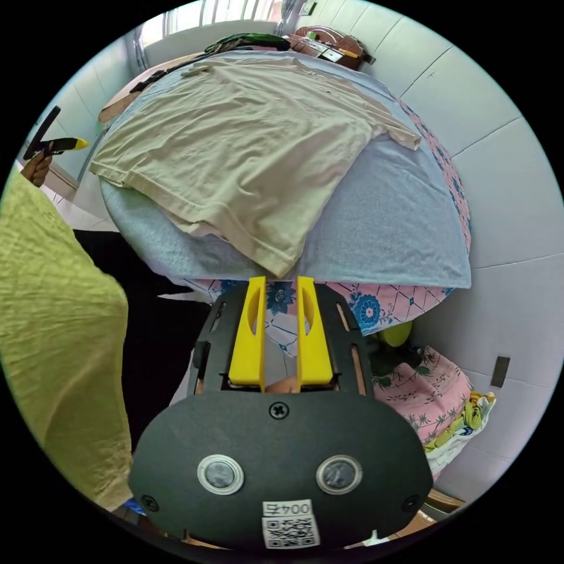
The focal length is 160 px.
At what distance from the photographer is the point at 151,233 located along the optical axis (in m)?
0.197

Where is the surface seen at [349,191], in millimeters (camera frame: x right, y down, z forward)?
(126, -177, 265)

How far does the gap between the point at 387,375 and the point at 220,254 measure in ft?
3.911

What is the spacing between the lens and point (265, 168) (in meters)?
0.228

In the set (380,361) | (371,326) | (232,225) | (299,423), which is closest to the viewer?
(299,423)

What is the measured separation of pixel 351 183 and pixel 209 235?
276mm

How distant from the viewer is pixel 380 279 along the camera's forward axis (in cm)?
25.8

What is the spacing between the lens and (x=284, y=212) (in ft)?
0.753

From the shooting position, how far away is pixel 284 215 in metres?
0.229

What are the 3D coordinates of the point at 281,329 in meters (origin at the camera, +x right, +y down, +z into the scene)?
(-0.001, 0.064, 0.234)

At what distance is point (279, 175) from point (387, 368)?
4.187 ft

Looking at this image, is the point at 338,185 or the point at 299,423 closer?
the point at 299,423

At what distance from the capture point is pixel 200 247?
0.692 ft

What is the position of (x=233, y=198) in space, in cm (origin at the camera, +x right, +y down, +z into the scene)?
(-6.8, -12.1, 20.6)

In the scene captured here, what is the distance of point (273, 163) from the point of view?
231mm

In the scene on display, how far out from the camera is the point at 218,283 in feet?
0.717

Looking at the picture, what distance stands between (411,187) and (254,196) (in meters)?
0.414

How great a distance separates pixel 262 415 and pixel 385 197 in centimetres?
40.1

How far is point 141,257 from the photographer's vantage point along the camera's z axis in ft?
0.659

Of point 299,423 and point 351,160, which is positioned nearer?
point 299,423

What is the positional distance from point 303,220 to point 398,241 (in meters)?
0.212

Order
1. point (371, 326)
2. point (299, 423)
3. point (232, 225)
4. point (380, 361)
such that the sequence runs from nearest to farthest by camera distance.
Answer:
point (299, 423), point (232, 225), point (371, 326), point (380, 361)

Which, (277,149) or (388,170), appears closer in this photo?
(277,149)
